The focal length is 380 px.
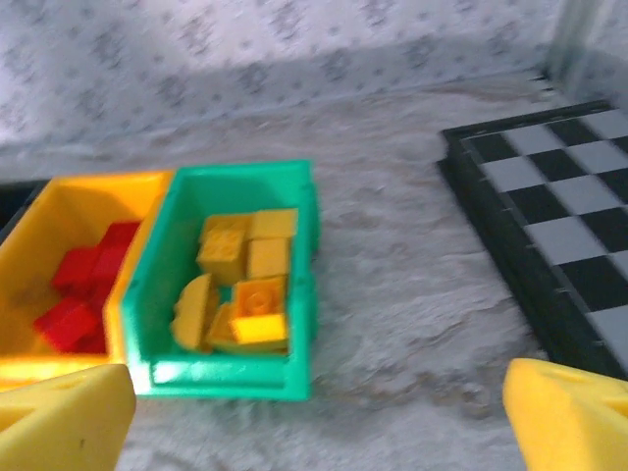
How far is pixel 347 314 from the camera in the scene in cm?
31.2

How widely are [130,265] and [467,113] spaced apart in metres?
0.418

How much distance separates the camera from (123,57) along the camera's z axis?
0.487m

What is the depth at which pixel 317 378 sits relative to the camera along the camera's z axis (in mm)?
281

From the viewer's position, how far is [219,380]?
247 mm

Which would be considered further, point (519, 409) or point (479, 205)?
point (479, 205)

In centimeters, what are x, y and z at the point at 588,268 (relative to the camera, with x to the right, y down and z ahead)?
(19.3, 2.3, 26.8)

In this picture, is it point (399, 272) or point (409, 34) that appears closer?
point (399, 272)

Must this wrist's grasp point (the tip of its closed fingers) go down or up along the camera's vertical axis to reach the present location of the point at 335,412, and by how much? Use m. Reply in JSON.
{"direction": "down", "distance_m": 0.087}

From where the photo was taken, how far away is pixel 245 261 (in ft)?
1.074

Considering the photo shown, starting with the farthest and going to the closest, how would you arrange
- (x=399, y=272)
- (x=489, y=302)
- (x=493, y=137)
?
(x=493, y=137), (x=399, y=272), (x=489, y=302)

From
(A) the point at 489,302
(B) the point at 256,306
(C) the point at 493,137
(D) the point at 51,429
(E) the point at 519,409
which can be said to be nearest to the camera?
(D) the point at 51,429

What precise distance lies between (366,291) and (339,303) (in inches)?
1.00

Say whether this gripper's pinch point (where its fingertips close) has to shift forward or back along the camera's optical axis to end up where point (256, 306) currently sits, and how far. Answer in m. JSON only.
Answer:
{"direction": "forward", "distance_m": 0.162}

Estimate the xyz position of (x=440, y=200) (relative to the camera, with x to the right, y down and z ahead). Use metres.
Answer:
(0.125, -0.035, 0.383)

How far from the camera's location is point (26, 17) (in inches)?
17.56

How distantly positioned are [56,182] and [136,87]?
23.1 cm

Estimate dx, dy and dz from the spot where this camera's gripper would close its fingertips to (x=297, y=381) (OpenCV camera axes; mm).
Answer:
(-12, 56, 147)

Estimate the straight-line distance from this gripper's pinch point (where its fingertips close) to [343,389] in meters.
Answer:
0.196

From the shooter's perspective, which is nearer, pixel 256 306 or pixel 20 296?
pixel 256 306

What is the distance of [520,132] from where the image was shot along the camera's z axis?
374mm

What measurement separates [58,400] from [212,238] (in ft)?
0.842

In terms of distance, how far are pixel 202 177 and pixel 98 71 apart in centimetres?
30.1

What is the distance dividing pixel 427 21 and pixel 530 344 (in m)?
0.417

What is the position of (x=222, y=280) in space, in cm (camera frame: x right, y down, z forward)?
(-8.0, 3.8, 32.8)

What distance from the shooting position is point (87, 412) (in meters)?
0.077

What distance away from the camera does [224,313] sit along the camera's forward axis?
29.6 centimetres
